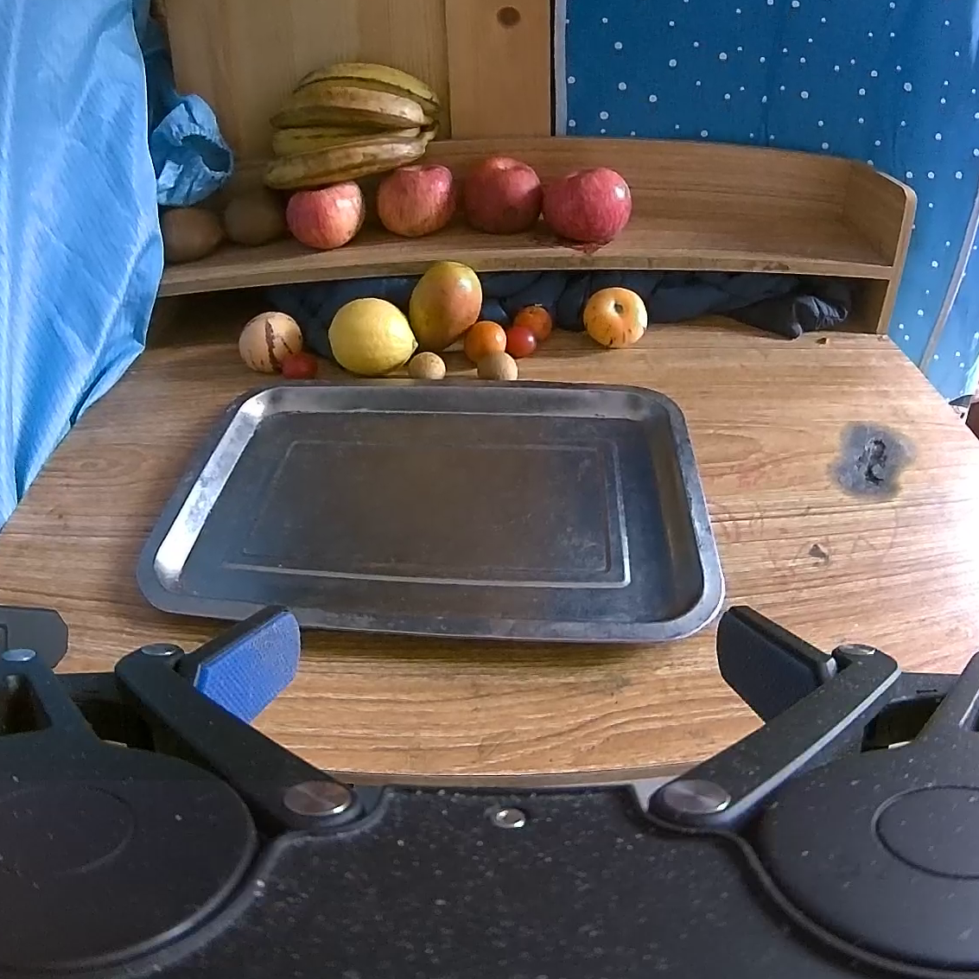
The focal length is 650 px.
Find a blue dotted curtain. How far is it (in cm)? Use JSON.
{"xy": [785, 7], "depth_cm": 42.0}
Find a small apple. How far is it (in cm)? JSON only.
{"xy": [613, 316], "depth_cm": 46.6}
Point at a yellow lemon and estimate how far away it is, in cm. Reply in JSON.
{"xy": [371, 337], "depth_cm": 43.8}
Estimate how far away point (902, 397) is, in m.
0.432
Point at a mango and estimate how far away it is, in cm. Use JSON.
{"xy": [446, 303], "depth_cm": 44.9}
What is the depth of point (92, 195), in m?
0.407
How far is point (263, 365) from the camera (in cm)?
46.3
